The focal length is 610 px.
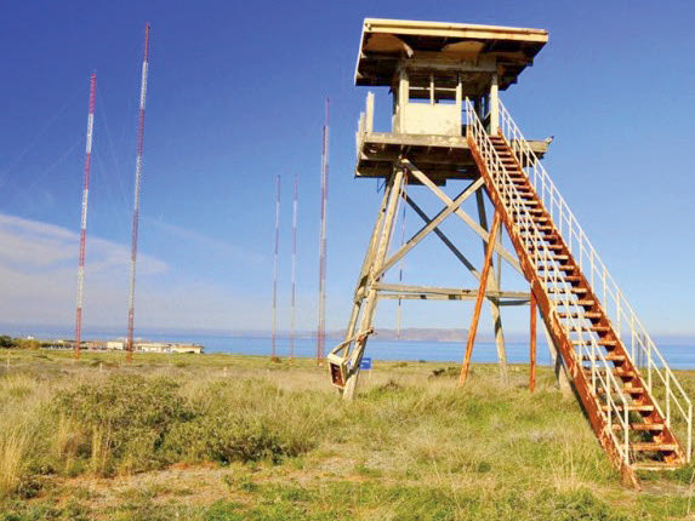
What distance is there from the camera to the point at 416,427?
13727 mm

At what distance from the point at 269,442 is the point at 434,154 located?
36.9ft

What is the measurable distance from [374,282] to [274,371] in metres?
22.9

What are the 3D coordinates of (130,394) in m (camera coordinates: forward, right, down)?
(12.59, -4.55, 2.81)

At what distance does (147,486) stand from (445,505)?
4.30m

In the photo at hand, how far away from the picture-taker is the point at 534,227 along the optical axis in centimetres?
1470

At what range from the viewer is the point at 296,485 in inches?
357

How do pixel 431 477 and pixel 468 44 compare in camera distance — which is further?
pixel 468 44

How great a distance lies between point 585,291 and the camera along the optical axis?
44.5 feet

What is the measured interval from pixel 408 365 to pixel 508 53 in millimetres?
43123

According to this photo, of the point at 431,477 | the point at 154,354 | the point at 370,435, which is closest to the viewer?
the point at 431,477

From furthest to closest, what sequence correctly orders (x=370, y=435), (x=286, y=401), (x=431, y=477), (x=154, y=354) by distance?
(x=154, y=354) → (x=286, y=401) → (x=370, y=435) → (x=431, y=477)

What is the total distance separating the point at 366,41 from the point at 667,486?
14177mm

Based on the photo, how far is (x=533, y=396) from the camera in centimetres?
1726

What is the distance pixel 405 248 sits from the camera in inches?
712

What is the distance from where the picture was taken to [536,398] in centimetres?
1720

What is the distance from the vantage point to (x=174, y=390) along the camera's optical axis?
16.7 m

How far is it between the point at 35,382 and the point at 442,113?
16157 mm

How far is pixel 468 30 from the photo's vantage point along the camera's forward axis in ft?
58.1

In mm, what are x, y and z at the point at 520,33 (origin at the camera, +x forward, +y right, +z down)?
(17821, 5035, -6611)

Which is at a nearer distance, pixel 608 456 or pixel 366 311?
pixel 608 456

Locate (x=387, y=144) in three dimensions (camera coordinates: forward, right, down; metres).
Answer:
(18.33, 1.20, -3.49)
